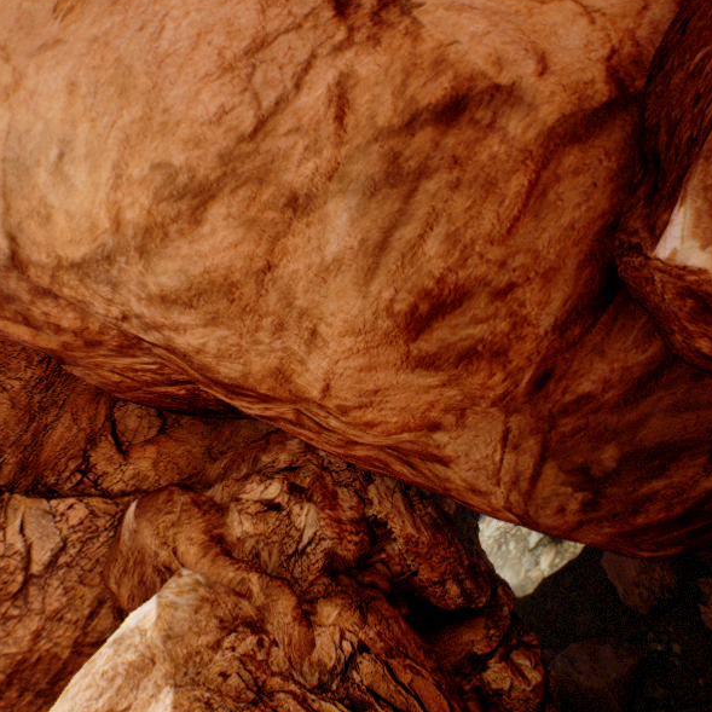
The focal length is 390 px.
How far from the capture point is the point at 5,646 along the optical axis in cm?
1129

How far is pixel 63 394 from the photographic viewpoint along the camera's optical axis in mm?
17060

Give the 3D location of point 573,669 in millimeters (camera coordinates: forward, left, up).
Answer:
(21305, -11732, -16928)

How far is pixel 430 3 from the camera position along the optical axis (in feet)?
18.5

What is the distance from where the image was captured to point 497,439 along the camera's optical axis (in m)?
7.86

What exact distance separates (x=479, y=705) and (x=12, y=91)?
17.7m

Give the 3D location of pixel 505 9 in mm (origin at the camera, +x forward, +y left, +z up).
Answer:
(5554, -2131, 4955)

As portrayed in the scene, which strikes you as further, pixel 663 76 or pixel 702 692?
pixel 702 692

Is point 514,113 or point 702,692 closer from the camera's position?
point 514,113

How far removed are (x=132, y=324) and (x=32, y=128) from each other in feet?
11.3

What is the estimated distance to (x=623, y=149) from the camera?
5.49 m

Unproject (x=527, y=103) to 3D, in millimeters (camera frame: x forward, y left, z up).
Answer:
(5443, -2387, 3527)

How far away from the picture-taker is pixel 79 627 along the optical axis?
12146 mm

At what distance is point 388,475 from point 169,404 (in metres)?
9.56

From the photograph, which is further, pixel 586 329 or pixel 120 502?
pixel 120 502

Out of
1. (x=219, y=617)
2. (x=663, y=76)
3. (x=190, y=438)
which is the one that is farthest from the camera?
(x=190, y=438)

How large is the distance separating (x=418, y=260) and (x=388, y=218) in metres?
0.79

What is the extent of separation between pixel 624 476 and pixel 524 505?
201cm

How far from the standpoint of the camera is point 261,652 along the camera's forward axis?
915 centimetres

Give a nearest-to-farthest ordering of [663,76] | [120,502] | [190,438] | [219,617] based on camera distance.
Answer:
1. [663,76]
2. [219,617]
3. [120,502]
4. [190,438]

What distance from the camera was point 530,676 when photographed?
12274mm

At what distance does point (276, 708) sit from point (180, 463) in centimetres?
1035

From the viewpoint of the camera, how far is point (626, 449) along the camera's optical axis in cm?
729
